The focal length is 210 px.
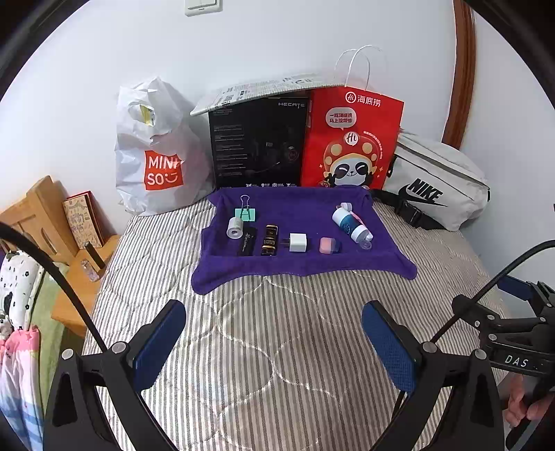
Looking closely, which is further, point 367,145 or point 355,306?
point 367,145

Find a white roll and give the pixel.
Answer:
(235,228)

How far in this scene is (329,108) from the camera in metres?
0.371

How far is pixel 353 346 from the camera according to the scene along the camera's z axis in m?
0.259

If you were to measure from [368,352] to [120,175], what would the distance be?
0.580 metres

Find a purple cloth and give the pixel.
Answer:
(312, 264)

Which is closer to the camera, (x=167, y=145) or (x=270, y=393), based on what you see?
(x=270, y=393)

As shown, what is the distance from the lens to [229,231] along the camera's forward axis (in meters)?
0.386

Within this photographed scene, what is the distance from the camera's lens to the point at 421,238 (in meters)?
0.421

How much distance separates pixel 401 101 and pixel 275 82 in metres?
0.294

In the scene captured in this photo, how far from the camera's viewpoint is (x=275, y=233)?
0.397 m

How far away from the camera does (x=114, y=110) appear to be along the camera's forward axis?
1.246 feet

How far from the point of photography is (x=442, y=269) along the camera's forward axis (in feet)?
1.162

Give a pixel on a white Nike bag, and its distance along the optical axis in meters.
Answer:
[437,184], 0.407 meters

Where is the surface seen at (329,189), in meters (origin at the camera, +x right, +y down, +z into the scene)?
(0.128, -0.119, 0.472)

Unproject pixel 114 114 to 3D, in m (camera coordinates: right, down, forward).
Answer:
(-0.443, -0.352, 0.388)

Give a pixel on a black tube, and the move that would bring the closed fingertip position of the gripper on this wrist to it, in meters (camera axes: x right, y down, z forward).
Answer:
(247,241), offset (-0.047, -0.033, 0.247)

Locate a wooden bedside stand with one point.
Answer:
(78, 299)

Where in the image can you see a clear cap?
(366, 245)

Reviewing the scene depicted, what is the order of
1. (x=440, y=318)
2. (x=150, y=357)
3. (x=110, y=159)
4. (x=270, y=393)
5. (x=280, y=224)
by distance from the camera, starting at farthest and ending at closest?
(x=110, y=159) → (x=280, y=224) → (x=440, y=318) → (x=270, y=393) → (x=150, y=357)

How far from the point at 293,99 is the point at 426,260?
43.9cm

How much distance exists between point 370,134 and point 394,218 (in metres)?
0.214

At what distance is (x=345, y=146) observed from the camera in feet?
1.420
